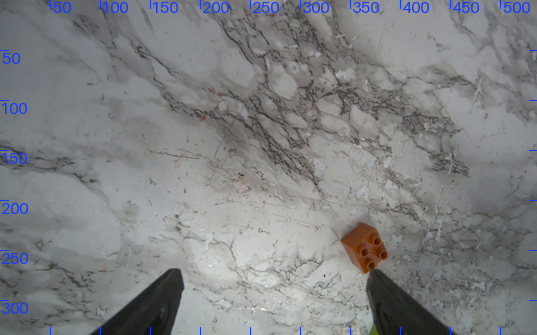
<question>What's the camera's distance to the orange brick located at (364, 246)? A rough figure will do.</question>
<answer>~18 centimeters</answer>
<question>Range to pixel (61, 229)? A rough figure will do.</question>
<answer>~14 centimeters</answer>
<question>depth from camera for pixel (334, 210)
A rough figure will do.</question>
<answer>~20 centimeters</answer>
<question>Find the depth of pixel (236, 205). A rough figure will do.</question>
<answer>~17 centimeters</answer>
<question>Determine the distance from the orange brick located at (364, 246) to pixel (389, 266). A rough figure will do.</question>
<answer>~7 centimeters</answer>
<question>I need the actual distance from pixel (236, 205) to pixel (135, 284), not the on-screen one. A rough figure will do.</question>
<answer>~10 centimeters</answer>
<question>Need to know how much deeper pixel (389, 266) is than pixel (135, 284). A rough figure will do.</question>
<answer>~6 centimeters</answer>
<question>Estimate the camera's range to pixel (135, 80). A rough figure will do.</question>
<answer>~15 centimeters</answer>
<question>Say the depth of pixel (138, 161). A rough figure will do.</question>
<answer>~15 centimeters</answer>
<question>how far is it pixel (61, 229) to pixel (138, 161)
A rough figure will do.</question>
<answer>~7 centimeters</answer>
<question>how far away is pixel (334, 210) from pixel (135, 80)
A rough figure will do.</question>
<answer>~21 centimeters</answer>
